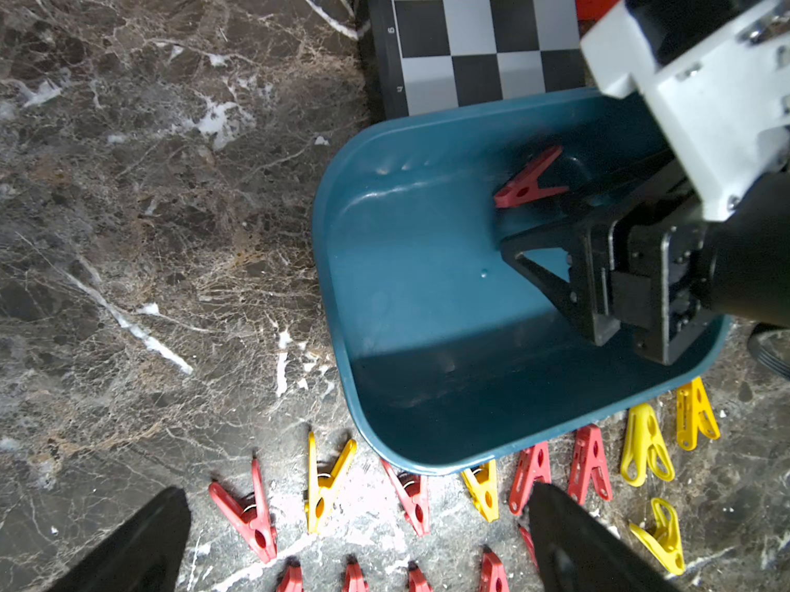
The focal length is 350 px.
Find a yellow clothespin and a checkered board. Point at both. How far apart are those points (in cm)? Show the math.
Yellow clothespin: at (644, 448), depth ≈ 26.4 cm
Checkered board: at (461, 53), depth ≈ 21.4 cm
Gap in the image plane ≈ 29.1 cm
Depth gap = 26.4 - 21.4 = 5.0 cm
Total distance = sqrt(gap in the image plane^2 + depth gap^2) = sqrt(29.1^2 + 5.0^2) = 29.5 cm
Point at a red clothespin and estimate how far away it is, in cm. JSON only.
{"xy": [253, 524], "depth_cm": 20.7}
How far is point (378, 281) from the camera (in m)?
0.230
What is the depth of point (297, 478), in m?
0.224
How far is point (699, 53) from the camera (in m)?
0.120
